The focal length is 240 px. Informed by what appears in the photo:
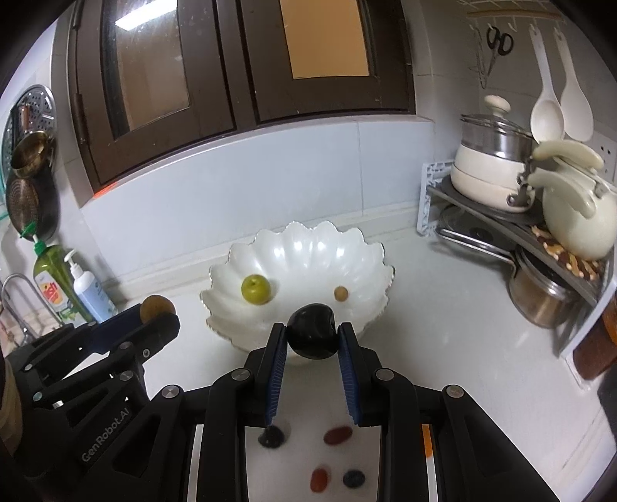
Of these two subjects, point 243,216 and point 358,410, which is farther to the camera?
point 243,216

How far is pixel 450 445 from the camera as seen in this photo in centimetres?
4.5

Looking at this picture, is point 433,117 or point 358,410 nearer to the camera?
point 358,410

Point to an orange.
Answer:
(426, 444)

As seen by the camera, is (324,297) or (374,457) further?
(324,297)

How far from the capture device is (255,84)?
34.4cm

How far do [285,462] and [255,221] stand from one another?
40.1 centimetres

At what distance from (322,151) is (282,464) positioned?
47.4cm

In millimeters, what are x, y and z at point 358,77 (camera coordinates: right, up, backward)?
(97, 389, -373)

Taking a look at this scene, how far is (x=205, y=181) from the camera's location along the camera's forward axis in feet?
1.229

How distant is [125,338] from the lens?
94mm

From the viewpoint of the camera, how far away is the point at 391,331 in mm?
319

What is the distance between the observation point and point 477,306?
32.2 cm

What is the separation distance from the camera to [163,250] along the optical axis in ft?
1.394

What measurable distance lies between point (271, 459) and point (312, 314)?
0.695ft

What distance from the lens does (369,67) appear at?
370 millimetres

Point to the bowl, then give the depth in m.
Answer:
(370, 259), 0.372 m

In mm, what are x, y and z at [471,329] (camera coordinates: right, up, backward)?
(240, -97, -292)

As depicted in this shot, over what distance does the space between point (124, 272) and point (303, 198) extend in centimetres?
44.0
